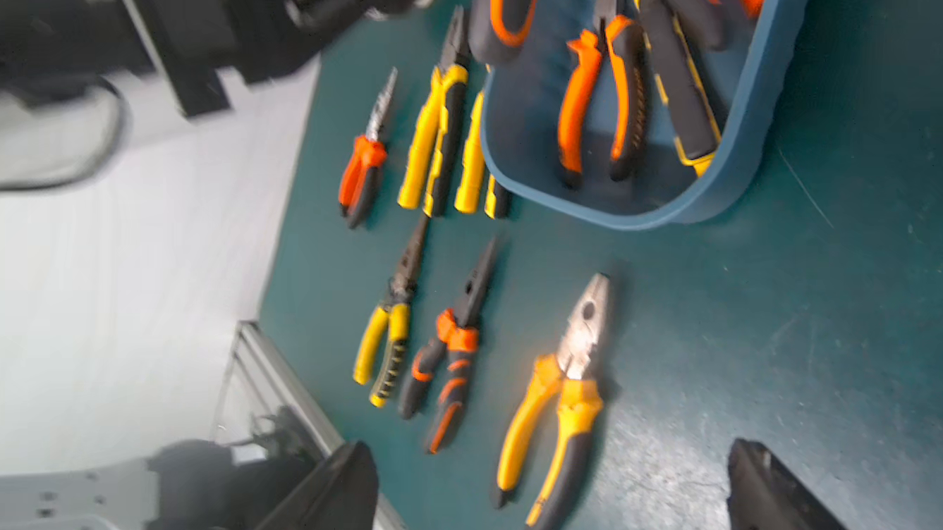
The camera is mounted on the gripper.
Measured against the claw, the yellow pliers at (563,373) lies right.
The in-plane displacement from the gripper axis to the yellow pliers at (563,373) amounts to 14 millimetres to the right and 123 millimetres down.
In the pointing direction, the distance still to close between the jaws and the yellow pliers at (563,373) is 151 millimetres.
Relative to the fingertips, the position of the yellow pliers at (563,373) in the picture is higher.
